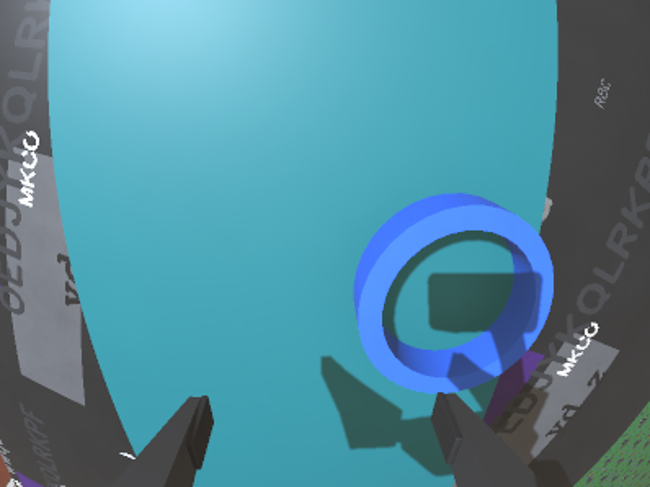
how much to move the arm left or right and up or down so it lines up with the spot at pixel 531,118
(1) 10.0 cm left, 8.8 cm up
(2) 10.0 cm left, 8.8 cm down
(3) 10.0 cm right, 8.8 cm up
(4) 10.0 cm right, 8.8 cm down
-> 3
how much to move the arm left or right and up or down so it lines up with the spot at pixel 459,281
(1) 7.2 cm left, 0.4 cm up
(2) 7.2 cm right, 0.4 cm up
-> 2
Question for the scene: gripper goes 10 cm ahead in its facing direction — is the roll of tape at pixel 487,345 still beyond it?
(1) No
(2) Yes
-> 1
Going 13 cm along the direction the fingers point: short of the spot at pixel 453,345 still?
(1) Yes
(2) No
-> 2
